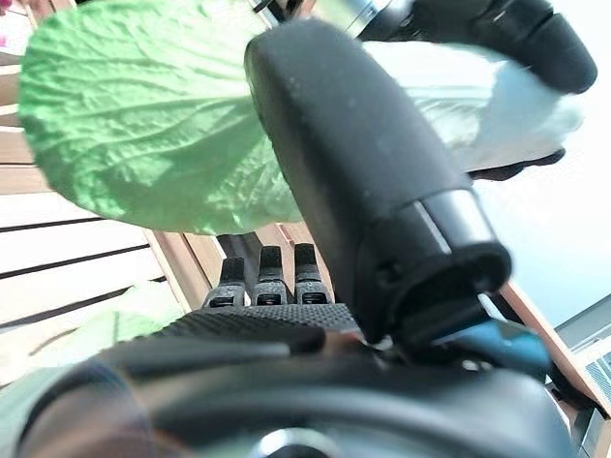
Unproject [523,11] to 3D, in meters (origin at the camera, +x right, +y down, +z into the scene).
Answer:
(0.113, -0.113, 0.148)

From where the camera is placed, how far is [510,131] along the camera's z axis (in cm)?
16.6

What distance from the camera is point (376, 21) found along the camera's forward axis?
0.218 meters

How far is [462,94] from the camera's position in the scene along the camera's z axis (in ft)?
0.494

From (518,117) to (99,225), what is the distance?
2.023ft

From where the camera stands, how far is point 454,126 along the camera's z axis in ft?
0.509

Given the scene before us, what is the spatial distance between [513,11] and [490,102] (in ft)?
0.159

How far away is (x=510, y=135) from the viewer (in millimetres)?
168

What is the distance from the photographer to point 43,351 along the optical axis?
37.9 cm

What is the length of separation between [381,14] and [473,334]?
9.55 inches

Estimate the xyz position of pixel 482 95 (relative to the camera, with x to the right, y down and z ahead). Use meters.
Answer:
(0.093, -0.070, 0.154)

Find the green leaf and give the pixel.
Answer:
(132, 131)

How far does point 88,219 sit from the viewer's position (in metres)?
0.520

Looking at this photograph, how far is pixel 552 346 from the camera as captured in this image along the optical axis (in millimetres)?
619
